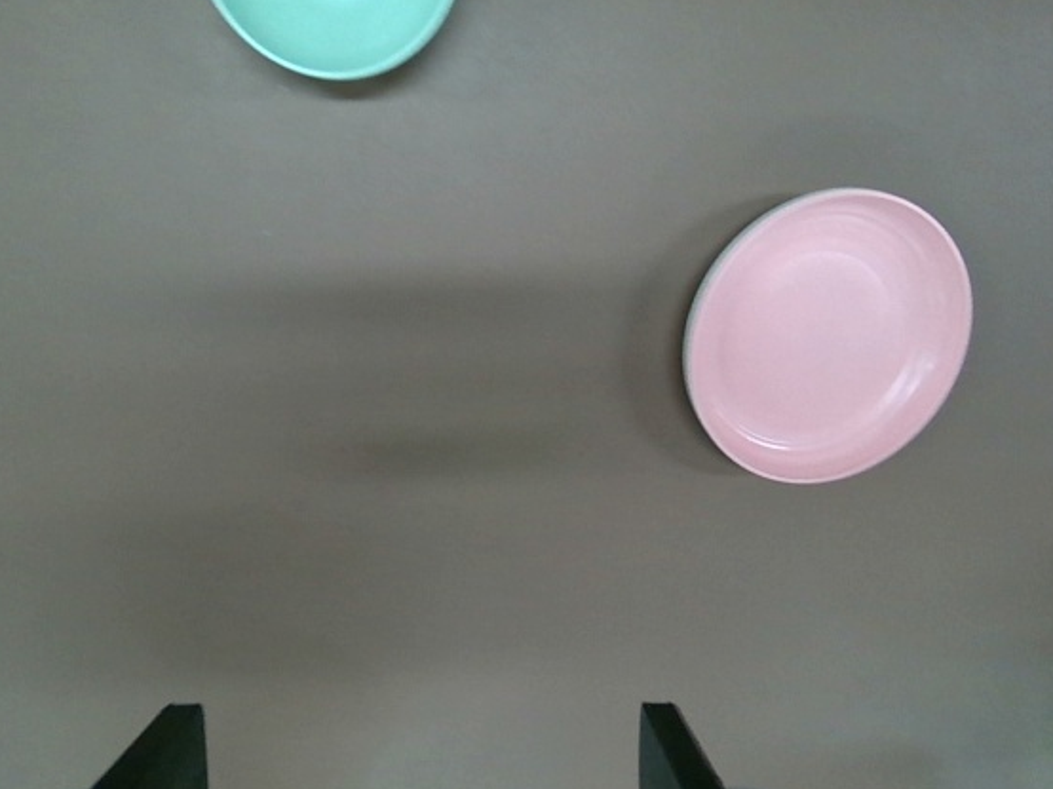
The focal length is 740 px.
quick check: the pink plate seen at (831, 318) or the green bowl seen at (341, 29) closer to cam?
The green bowl.
